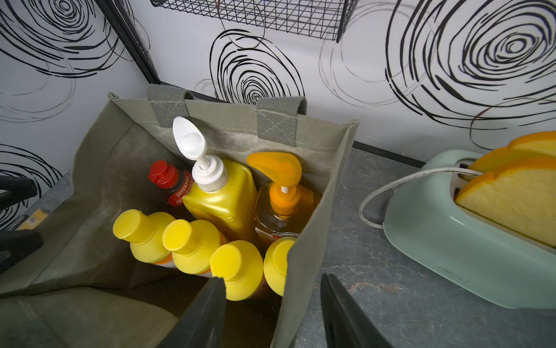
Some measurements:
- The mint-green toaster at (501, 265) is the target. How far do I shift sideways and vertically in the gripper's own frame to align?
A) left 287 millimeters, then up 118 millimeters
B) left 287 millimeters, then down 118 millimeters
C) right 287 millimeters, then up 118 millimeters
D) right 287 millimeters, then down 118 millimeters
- D
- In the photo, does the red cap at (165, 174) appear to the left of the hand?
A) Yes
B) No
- A
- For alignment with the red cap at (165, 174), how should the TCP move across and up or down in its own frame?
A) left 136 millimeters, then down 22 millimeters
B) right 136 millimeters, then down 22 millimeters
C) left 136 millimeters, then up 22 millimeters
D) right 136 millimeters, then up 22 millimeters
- A
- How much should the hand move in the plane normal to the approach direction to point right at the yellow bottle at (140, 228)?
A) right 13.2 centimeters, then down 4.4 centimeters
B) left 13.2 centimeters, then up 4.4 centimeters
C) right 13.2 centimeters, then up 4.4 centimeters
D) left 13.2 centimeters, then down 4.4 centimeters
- D
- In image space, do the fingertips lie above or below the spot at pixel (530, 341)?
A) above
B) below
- A
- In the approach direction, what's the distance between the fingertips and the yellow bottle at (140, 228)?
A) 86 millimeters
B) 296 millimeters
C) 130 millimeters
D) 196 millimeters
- A
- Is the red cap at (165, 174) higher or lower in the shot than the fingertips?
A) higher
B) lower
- A
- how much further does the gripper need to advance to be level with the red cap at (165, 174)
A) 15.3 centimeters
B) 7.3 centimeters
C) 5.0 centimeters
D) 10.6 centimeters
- A
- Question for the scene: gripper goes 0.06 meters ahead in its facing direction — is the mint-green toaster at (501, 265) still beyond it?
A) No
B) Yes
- B
